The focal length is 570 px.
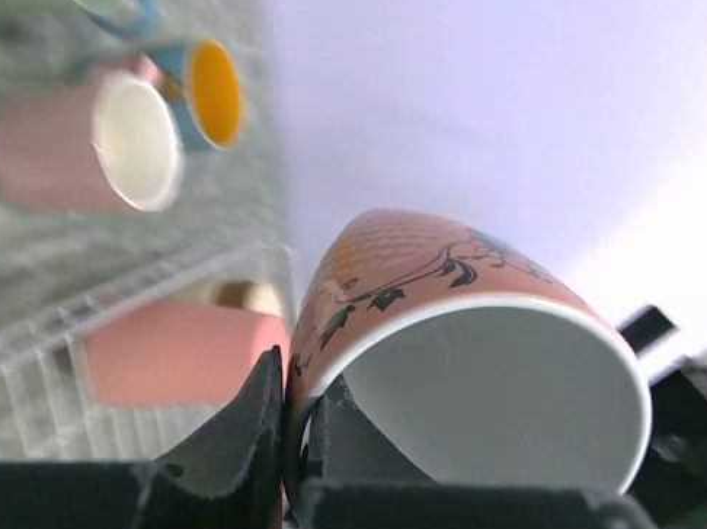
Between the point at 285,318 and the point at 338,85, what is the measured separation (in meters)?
0.350

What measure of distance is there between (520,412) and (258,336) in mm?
242

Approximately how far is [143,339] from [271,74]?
548mm

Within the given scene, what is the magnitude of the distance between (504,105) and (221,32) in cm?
37.4

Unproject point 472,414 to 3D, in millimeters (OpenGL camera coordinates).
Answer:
(35, -45, -168)

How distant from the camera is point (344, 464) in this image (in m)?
0.077

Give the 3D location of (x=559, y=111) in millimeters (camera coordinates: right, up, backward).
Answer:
(267, 199, -762)

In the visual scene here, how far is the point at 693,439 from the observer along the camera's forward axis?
33.0cm

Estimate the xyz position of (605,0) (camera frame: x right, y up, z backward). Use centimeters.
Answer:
(30.4, 31.8, -71.5)

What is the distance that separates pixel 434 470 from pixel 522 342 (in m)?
0.044

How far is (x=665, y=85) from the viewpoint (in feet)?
2.359

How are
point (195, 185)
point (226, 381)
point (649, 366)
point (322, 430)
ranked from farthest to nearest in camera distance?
point (649, 366)
point (195, 185)
point (226, 381)
point (322, 430)

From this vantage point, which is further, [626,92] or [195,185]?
[626,92]

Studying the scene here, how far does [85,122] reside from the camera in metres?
0.320

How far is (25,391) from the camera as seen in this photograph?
39.5 cm

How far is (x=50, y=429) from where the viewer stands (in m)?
0.415

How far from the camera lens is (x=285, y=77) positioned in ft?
2.798

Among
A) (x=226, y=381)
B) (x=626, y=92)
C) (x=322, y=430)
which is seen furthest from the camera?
(x=626, y=92)

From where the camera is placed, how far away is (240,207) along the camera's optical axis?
723 millimetres

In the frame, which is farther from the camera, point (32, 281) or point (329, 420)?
point (32, 281)

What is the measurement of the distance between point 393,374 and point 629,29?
69.8 centimetres

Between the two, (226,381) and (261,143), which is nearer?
(226,381)

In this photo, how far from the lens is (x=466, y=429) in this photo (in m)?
0.166
